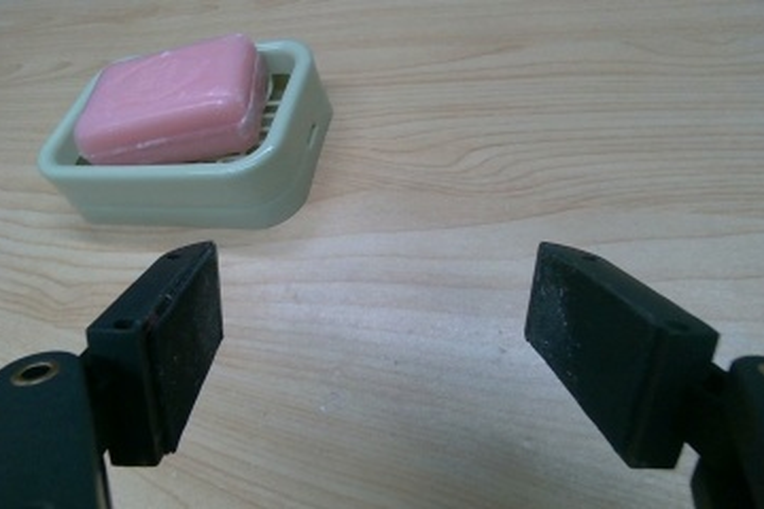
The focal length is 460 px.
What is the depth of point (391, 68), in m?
0.23
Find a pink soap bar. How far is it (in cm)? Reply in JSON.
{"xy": [177, 102], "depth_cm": 18.5}
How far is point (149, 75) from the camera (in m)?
0.20
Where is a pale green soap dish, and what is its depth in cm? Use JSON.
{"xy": [238, 191], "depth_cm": 17.8}
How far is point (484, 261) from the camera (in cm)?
16.4
